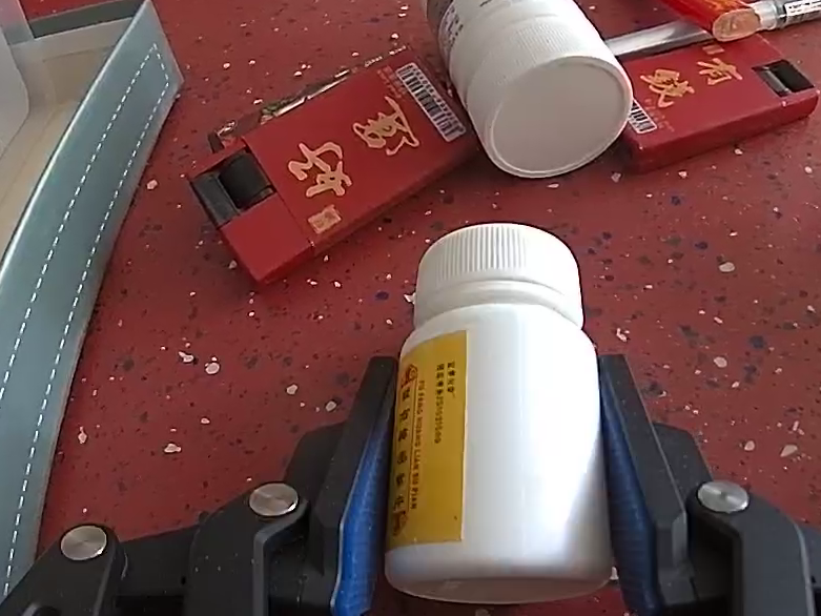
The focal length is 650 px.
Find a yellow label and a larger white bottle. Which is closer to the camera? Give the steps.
Yellow label: at (431, 444), depth: about 8.9 cm
Larger white bottle: at (522, 48), depth: about 14.1 cm
Comparison: 8.9 < 14.1
Answer: yellow label
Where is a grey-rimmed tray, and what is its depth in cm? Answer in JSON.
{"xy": [7, 340], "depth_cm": 10.1}
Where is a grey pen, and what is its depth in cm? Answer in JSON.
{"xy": [806, 6], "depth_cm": 20.8}
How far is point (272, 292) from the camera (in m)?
0.144
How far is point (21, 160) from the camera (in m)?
0.169
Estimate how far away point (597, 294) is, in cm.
14.3
